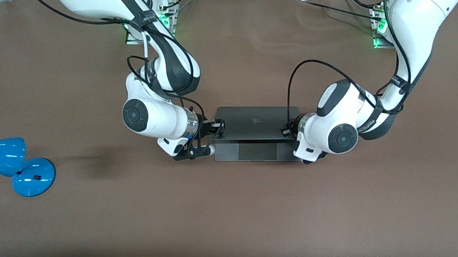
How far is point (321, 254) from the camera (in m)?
0.990
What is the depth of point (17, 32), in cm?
127.3
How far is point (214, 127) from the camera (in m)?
0.877
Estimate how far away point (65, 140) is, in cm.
112.1
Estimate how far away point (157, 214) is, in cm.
103.1
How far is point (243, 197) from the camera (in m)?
1.051
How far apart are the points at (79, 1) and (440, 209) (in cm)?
116.1
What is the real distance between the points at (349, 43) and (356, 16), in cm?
13.9
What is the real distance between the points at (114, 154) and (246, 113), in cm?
49.8
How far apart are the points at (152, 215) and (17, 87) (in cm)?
76.7
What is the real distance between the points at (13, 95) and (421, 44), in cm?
141.5
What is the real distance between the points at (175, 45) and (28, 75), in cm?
92.5
